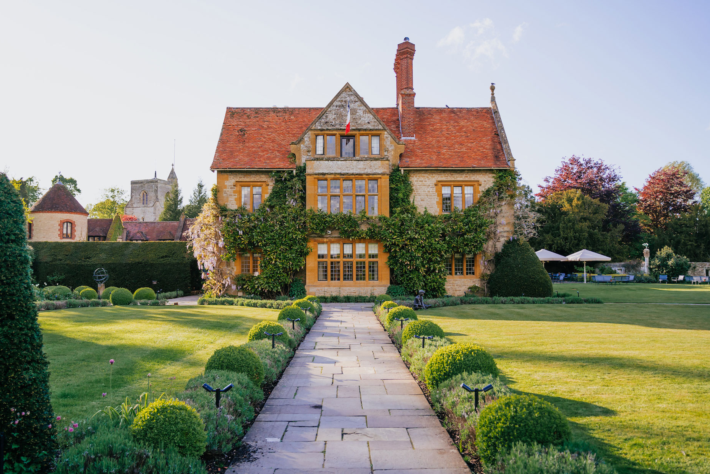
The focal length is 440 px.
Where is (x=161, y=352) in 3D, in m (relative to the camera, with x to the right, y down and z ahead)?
(-3.98, 2.37, 9.05)

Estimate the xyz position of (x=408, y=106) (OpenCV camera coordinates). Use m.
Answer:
(2.88, -6.97, 23.63)

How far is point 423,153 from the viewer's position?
22.7 m

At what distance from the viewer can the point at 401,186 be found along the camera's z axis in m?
21.8

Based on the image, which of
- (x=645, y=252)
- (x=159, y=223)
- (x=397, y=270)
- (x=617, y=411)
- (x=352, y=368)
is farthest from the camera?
(x=159, y=223)

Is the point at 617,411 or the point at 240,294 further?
the point at 240,294

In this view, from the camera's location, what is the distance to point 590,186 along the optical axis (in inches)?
1857

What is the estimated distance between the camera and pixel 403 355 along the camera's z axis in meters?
8.51

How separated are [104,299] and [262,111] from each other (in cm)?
1285

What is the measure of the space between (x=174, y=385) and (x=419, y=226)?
629 inches

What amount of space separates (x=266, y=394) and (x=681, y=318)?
554 inches

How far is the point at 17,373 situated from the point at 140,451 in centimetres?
117

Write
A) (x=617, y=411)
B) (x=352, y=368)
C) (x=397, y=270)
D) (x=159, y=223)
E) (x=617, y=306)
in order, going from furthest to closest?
(x=159, y=223) → (x=397, y=270) → (x=617, y=306) → (x=352, y=368) → (x=617, y=411)

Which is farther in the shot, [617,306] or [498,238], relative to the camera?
[498,238]

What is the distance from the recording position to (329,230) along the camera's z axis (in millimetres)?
21379

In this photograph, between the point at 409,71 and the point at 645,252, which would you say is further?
the point at 645,252

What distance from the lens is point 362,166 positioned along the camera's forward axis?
2159 centimetres

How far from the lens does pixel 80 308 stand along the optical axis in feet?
56.9

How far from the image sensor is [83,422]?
449 centimetres

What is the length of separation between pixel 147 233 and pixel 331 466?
2145 inches

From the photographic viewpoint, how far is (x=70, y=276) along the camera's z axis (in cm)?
2427

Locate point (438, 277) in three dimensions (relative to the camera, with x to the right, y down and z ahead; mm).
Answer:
(4055, 1951, 21438)

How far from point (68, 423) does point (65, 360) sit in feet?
12.9
